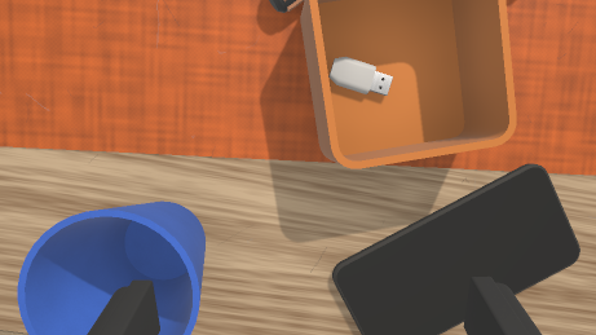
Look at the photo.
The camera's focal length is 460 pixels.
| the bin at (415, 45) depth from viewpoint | 12 inches. |
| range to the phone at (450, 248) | 12 inches. |
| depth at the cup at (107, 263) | 11 inches. |
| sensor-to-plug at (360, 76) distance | 11 inches. |
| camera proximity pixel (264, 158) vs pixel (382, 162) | Pixel (382, 162). |
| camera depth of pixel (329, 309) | 12 inches. |
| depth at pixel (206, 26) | 12 inches. |
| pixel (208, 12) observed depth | 12 inches. |
